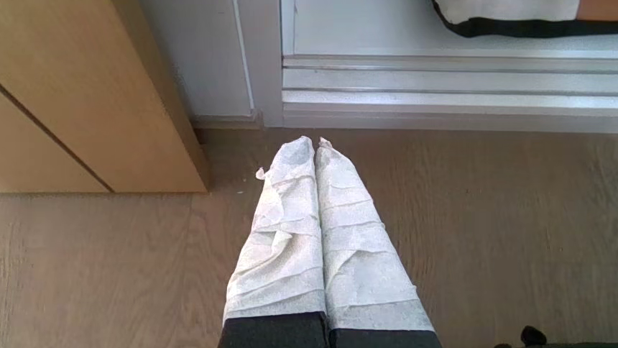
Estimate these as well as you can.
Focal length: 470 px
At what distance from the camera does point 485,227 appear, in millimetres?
approximately 765 millimetres
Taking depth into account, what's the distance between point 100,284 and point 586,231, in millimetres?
approximately 761 millimetres
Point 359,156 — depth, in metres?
approximately 0.799 metres
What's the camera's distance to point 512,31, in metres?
approximately 0.729 metres
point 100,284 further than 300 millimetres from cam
yes
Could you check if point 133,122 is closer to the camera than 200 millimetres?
no
